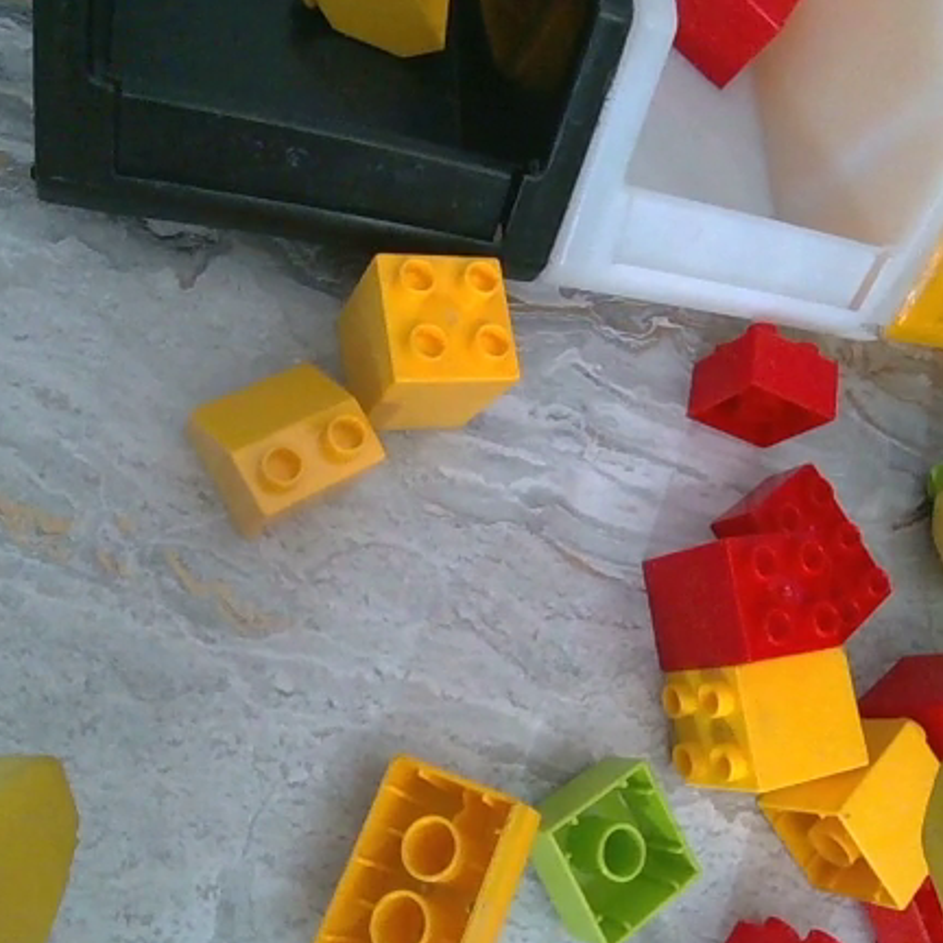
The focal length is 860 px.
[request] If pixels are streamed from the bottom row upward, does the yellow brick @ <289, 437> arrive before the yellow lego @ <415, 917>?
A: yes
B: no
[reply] B
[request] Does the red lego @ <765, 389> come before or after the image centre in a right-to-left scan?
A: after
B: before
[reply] B
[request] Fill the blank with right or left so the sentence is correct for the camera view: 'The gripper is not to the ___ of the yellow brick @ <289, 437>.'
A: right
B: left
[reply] B
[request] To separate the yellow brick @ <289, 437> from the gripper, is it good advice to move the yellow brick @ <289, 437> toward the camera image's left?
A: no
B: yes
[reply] B
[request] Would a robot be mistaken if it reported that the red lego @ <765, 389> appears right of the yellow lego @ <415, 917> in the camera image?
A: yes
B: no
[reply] B
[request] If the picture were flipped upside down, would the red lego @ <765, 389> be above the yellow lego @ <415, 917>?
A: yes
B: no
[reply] B
